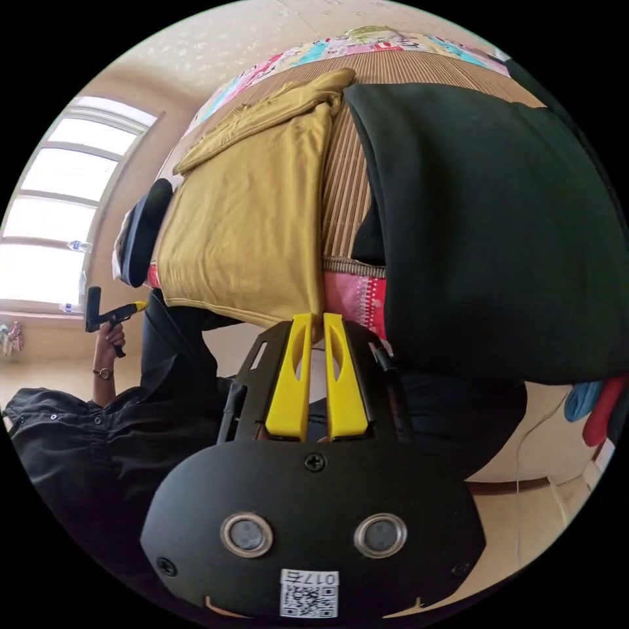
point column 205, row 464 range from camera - 0.040 meters
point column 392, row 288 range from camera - 0.116 meters
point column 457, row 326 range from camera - 0.090 meters
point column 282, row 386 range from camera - 0.073 meters
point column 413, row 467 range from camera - 0.040 meters
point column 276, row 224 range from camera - 0.228 meters
